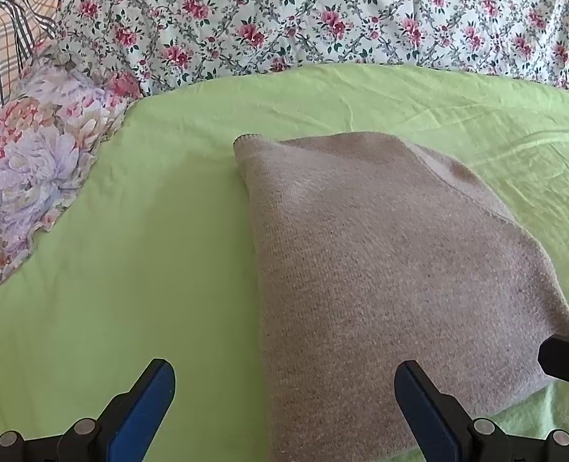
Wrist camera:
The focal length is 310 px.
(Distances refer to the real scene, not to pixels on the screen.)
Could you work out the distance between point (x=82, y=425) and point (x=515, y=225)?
30 centimetres.

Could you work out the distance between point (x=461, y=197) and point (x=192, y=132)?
39 centimetres.

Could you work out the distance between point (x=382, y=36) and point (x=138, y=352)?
63 centimetres.

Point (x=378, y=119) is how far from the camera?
43 centimetres.

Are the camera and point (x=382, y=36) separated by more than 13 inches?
Yep.

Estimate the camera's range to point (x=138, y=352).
22 centimetres.

